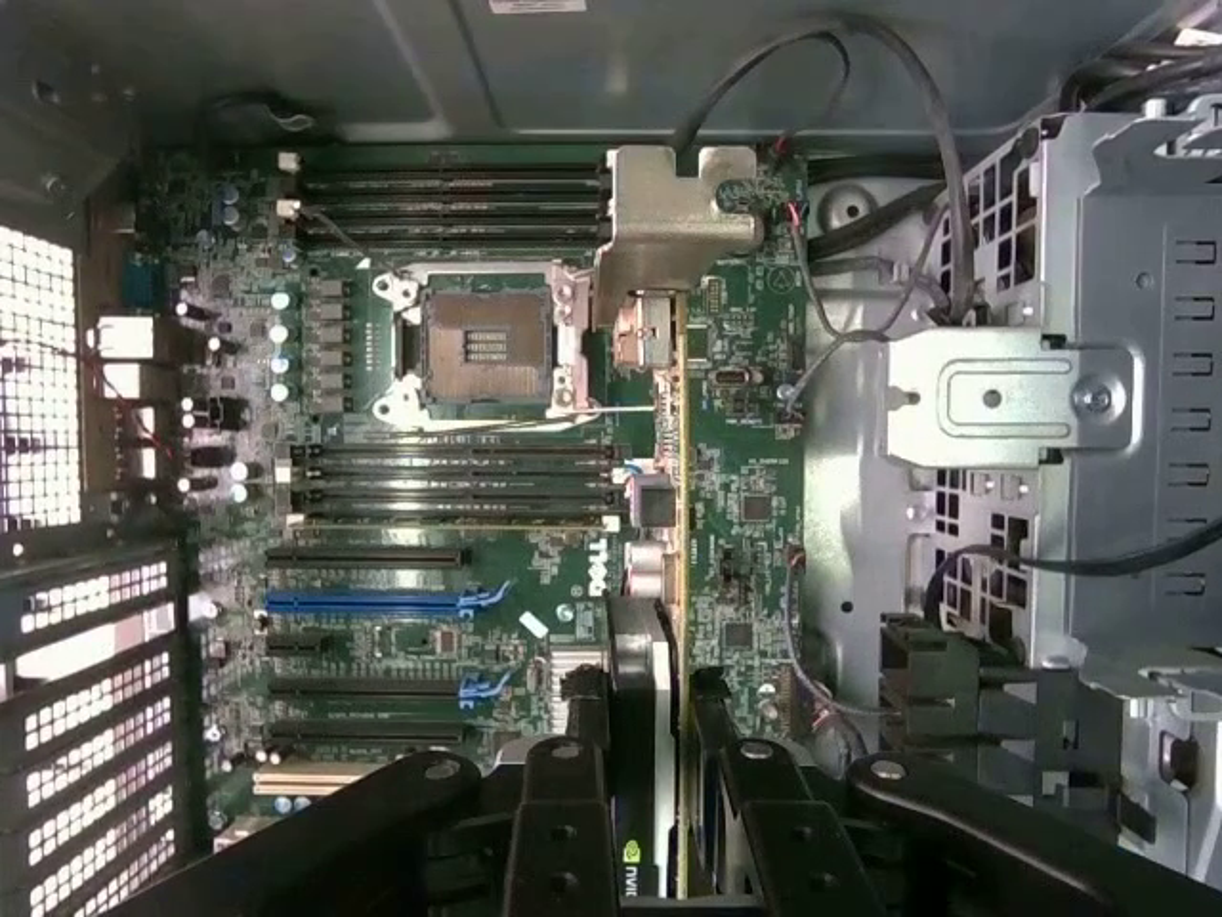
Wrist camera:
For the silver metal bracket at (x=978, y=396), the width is 5 centimeters.
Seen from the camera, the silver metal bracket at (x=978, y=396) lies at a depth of 26 centimeters.
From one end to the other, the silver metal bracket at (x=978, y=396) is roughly 8 centimeters.
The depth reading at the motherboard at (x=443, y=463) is 34 centimeters.
